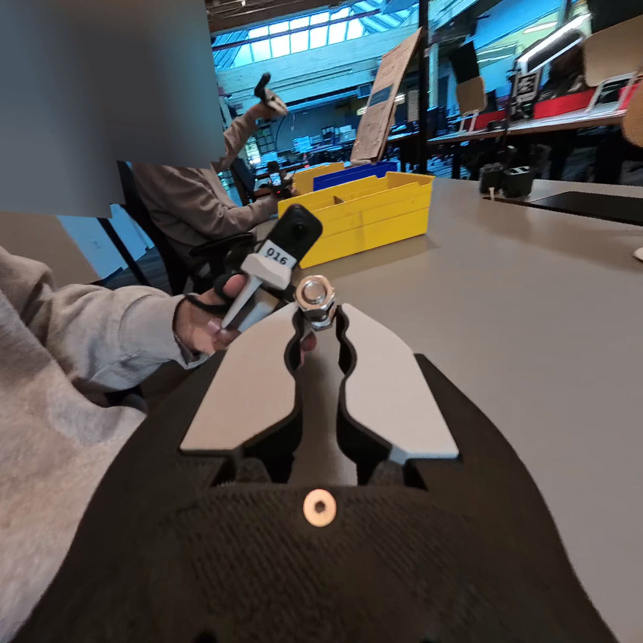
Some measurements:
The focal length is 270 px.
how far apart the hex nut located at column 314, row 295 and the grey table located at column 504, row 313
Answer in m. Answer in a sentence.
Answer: The estimated distance from the grey table located at column 504, row 313 to the hex nut located at column 314, row 295 is 0.274 m.
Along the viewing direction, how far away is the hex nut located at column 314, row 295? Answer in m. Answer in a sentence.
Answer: In this image, the depth of the hex nut located at column 314, row 295 is roughly 0.118 m.
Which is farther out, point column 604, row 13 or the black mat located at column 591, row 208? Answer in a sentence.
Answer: Of point column 604, row 13 and the black mat located at column 591, row 208, the one with the larger depth is point column 604, row 13.
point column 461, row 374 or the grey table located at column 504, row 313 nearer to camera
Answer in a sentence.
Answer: Between the grey table located at column 504, row 313 and point column 461, row 374, the nearer to the camera turns out to be point column 461, row 374.
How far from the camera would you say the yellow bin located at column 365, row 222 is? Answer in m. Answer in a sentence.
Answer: The yellow bin located at column 365, row 222 sits 0.502 m from the camera.
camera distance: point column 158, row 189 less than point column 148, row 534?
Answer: No.
